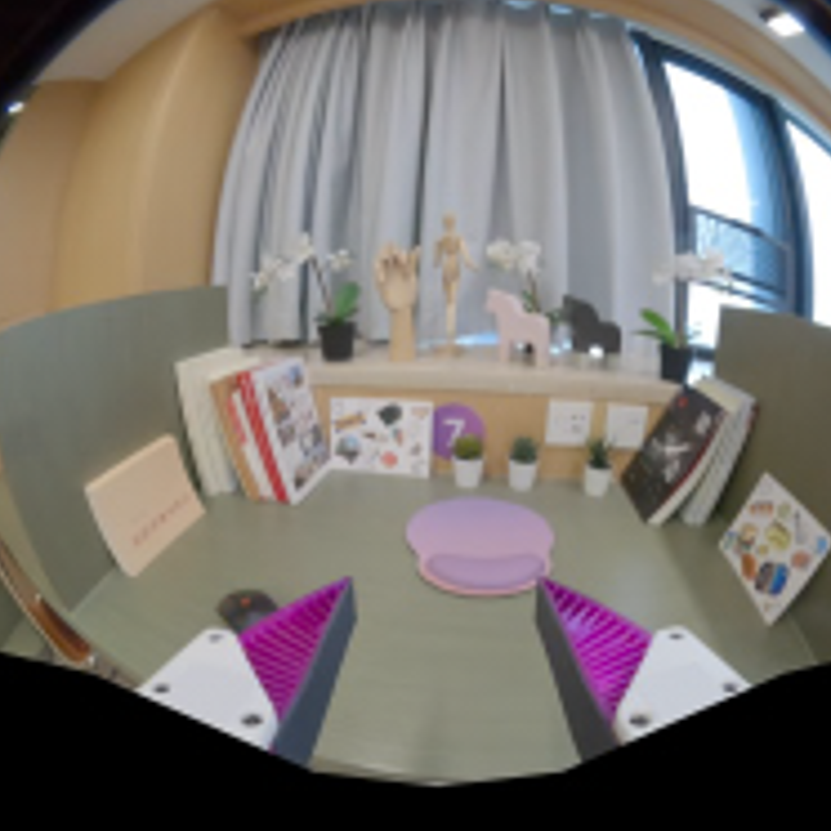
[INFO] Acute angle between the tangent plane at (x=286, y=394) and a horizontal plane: 78 degrees
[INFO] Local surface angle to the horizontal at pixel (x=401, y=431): 80 degrees
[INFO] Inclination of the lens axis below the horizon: 18 degrees
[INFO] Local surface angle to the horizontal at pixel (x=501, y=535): 1 degree
